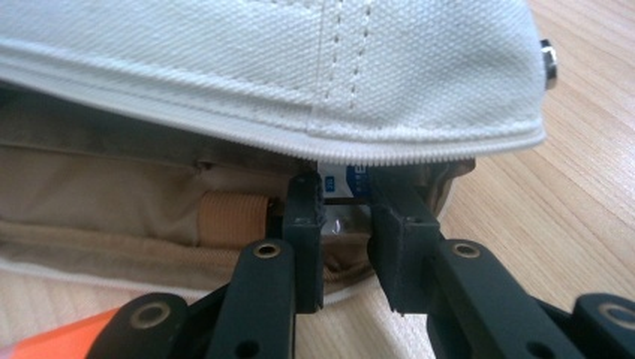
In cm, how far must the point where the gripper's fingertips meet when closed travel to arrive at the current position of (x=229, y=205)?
4.0

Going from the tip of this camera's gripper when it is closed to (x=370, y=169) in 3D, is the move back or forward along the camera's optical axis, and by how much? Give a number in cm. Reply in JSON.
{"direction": "back", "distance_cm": 1.9}

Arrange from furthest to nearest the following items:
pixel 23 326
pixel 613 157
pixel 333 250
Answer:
pixel 613 157, pixel 23 326, pixel 333 250

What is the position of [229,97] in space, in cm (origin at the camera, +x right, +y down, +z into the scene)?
(-1.7, -1.6, 6.5)

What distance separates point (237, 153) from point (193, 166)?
0.73 inches

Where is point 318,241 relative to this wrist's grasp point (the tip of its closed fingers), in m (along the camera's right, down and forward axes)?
(-0.009, 0.006, -0.037)

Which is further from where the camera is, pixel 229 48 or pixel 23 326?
pixel 23 326

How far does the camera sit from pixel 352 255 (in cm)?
9.8

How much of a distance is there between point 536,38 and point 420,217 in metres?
0.042

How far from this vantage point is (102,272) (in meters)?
0.118

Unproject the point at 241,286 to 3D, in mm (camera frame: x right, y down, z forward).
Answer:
(-14, 20, 60)

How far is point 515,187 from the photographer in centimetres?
13.7

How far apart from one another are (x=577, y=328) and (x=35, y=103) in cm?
20.1

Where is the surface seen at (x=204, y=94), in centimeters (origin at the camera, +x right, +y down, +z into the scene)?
(-2.3, -1.7, 6.6)

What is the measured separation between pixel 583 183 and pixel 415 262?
0.365 feet

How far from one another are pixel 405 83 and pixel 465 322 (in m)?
0.043

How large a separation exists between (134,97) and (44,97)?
110mm

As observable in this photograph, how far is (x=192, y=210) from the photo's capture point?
0.126 metres

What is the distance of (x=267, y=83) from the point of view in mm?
61

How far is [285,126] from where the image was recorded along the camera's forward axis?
0.065 meters

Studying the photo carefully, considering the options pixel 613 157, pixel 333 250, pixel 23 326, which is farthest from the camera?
pixel 613 157

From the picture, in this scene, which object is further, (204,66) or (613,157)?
(613,157)

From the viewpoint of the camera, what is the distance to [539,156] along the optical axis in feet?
0.471

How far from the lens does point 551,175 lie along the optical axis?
0.139m

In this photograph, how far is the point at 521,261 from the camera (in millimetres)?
123

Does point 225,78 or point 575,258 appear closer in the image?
point 225,78

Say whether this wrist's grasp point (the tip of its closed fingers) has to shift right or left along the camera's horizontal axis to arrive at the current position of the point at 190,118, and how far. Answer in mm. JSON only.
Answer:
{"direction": "left", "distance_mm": 36}
